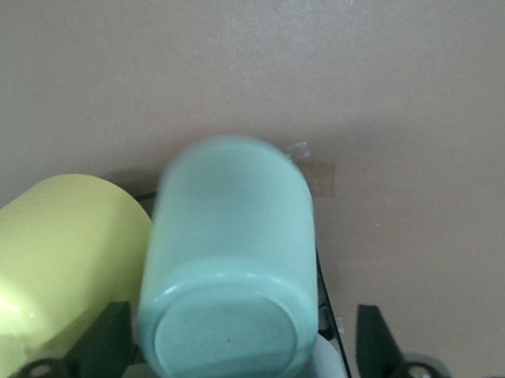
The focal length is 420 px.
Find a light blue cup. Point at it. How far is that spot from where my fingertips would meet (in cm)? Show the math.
Where the fingertips would meet: pixel (247, 317), depth ≈ 16.4 cm
Light blue cup: pixel (227, 319), depth ≈ 13.2 cm
Forward = object depth - fingertip depth = 13.2 - 16.4 = -3.2 cm
Right of the fingertips ≈ -0.4 cm
Down from the fingertips ≈ -1.1 cm
Straight-line distance = sqrt(forward^2 + right^2 + down^2) = sqrt((-3.2)^2 + (-0.4)^2 + (-1.1)^2) = 3.4 cm
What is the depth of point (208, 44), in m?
0.269
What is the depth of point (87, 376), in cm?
11.6
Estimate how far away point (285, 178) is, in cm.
17.6
